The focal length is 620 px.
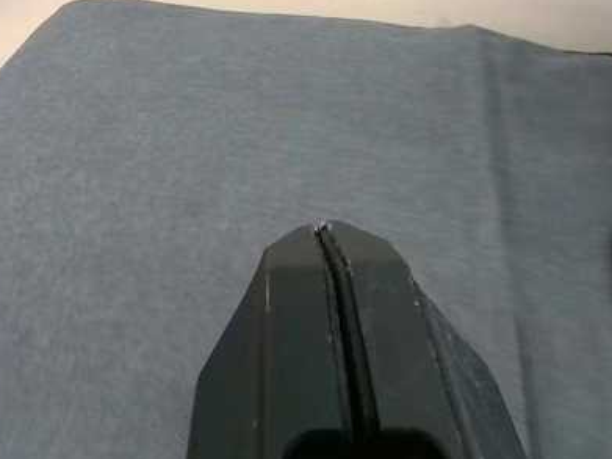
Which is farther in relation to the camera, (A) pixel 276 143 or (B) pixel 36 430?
(A) pixel 276 143

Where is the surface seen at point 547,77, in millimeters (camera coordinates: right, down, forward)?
(101, -64, 259)

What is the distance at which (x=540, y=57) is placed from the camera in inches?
10.89

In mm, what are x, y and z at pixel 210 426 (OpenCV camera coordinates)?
(-10, 20, 64)

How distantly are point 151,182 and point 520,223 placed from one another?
11.7 centimetres

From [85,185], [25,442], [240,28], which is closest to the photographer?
[25,442]

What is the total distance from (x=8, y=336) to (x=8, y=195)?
57 millimetres

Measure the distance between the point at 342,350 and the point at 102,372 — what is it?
10.4 cm

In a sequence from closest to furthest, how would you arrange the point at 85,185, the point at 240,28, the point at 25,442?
the point at 25,442 → the point at 85,185 → the point at 240,28

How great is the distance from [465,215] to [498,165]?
3.2cm

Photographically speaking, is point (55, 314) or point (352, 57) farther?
point (352, 57)

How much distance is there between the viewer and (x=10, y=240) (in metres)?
0.182

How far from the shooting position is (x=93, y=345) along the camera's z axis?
156mm

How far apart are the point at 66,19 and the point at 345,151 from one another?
176mm

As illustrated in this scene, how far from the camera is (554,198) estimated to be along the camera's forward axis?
20.3 centimetres

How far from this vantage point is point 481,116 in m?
0.231

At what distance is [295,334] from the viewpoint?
6.6 cm

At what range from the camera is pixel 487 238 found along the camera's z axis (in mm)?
184

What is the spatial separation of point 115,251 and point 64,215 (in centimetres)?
2.5

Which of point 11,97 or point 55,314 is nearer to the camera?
point 55,314

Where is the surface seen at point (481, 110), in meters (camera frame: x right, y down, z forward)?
(0.066, -0.045, 0.235)

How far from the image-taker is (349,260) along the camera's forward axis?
7.8 cm

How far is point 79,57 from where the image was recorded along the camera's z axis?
0.855 ft
